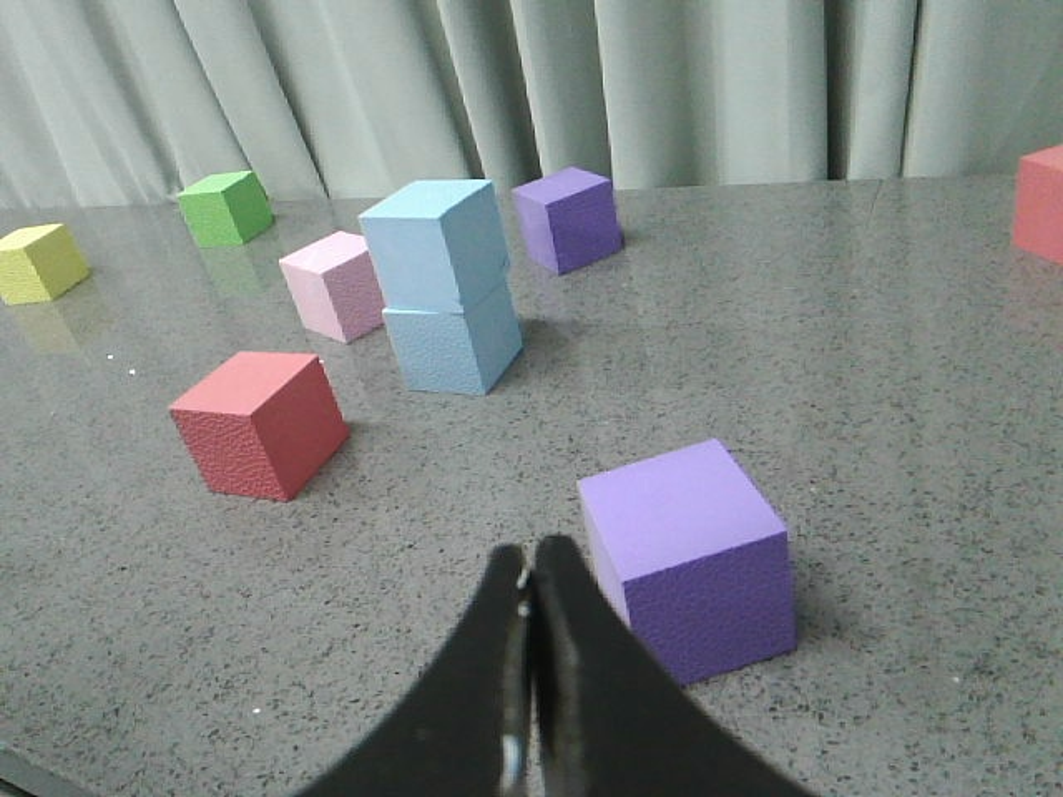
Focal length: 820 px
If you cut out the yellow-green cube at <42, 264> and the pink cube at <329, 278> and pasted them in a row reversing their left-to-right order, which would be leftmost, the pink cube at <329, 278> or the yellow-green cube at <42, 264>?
the pink cube
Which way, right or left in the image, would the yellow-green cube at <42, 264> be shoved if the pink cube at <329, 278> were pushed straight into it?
left
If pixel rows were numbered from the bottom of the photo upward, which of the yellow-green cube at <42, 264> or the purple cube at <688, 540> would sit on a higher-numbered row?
the yellow-green cube
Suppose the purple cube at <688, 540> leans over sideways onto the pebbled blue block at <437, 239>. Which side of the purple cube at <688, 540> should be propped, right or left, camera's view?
left
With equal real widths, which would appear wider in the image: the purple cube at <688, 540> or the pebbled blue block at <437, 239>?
the purple cube
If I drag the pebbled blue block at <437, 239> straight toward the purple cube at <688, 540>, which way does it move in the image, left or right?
right
